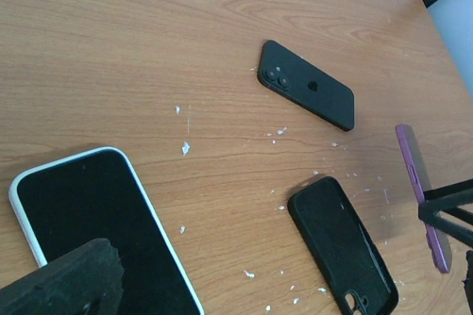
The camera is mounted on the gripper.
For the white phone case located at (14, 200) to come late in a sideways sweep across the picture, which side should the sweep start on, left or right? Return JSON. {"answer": "right"}
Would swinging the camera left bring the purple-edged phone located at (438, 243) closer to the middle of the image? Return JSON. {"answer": "no"}
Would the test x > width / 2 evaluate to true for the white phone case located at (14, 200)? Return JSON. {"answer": "no"}
